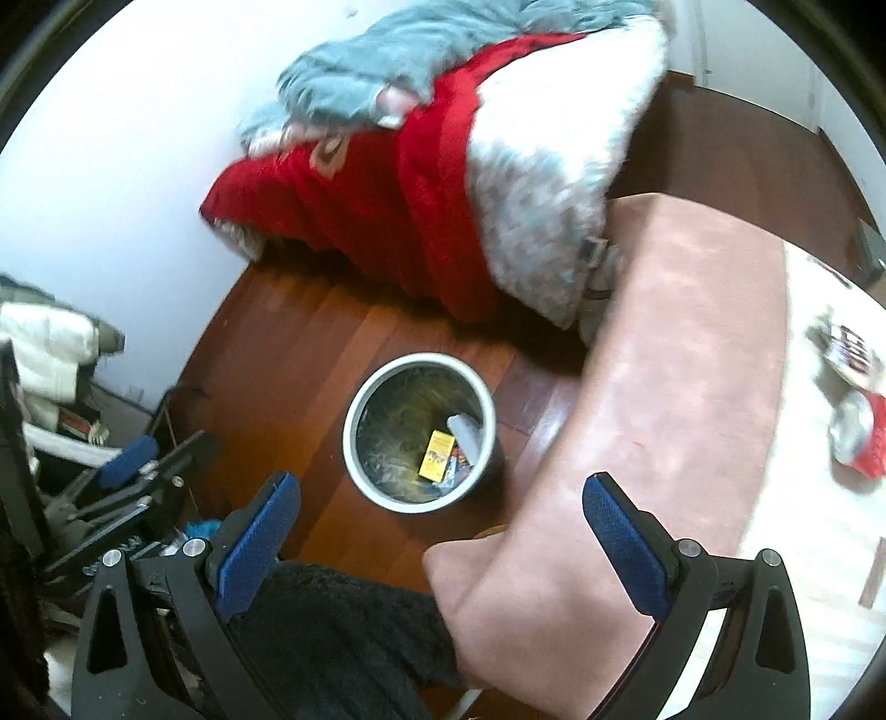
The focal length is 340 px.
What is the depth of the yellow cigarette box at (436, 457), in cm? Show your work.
Physical size: about 10.4 cm
Edge pixels: (429, 479), (445, 433)
Size in pixels = sqrt((445 - 429)^2 + (479 - 433)^2) = 49 px
Distance from the camera = focal length * physical size / size in pixels = 340 * 10.4 / 49 = 72.2 cm
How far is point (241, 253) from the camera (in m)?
1.372
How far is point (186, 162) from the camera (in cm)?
93.0
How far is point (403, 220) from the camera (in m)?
0.613
